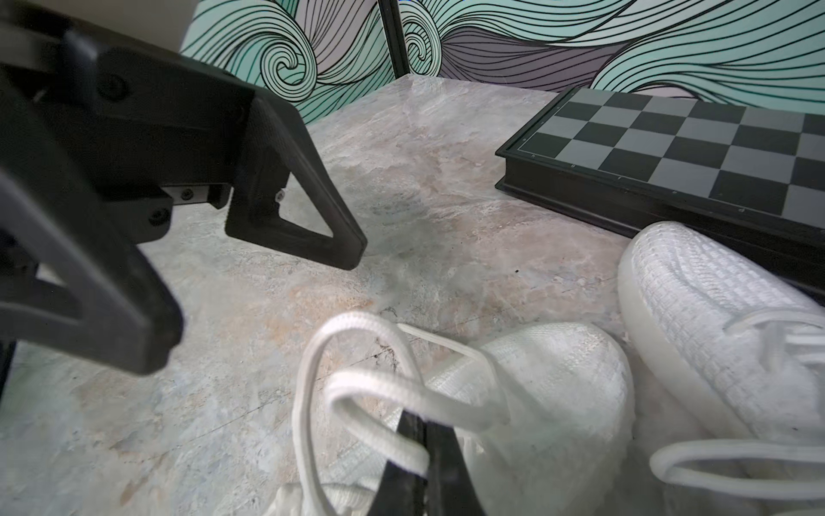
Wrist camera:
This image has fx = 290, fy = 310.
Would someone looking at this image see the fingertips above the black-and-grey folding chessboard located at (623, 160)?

no

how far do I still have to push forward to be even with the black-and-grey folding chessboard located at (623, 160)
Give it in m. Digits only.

0.182

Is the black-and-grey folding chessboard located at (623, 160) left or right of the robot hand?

right

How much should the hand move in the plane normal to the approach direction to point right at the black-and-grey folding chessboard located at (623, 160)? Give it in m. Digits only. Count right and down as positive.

0.164, -0.047

